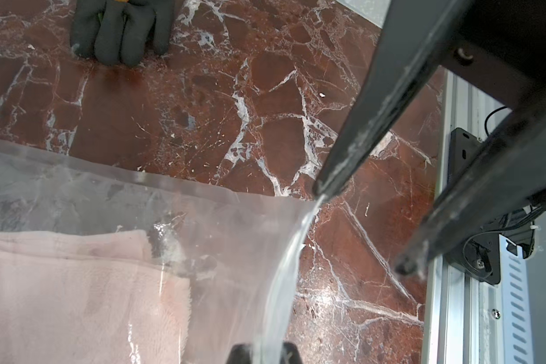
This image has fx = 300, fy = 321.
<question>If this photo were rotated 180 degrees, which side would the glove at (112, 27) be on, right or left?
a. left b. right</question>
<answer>b</answer>
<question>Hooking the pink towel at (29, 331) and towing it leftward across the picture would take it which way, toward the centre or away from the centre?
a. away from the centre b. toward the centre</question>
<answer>a</answer>
